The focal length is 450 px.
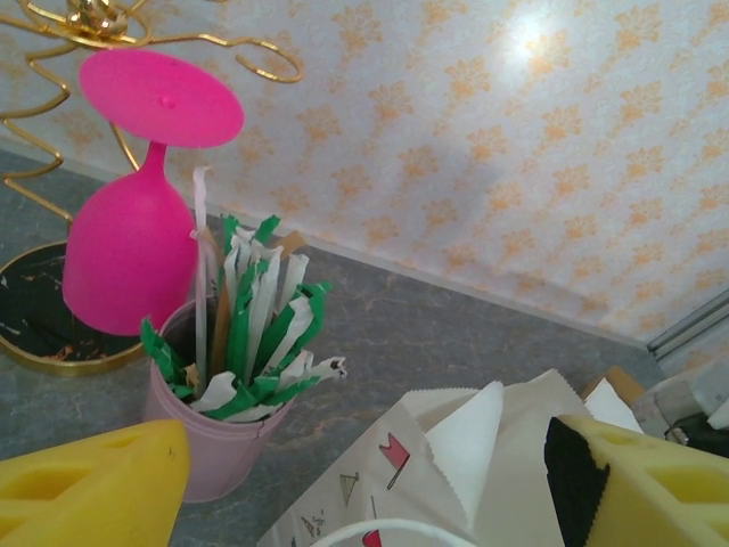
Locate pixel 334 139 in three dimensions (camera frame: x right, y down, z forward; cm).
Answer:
(-3.2, -17.7, 58.8)

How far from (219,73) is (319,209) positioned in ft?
0.735

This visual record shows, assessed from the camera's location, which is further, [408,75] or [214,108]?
[408,75]

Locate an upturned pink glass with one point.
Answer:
(131, 245)

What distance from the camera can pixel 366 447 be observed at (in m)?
0.222

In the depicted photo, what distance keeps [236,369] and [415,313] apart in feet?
1.236

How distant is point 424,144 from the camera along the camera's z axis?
0.594 meters

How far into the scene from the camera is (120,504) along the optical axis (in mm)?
71

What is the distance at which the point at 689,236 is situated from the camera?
2.311 feet

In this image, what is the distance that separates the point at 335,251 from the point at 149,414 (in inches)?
15.73

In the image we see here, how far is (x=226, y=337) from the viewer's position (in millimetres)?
318

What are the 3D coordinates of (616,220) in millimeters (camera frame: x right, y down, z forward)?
(396, -83, 683)

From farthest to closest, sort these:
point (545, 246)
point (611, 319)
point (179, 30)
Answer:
point (611, 319), point (545, 246), point (179, 30)

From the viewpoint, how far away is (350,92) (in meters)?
0.545

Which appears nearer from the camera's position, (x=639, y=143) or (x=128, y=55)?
(x=128, y=55)

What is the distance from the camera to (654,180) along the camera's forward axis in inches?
24.86

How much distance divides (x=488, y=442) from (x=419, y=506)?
5.4 centimetres

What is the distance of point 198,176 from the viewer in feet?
1.020
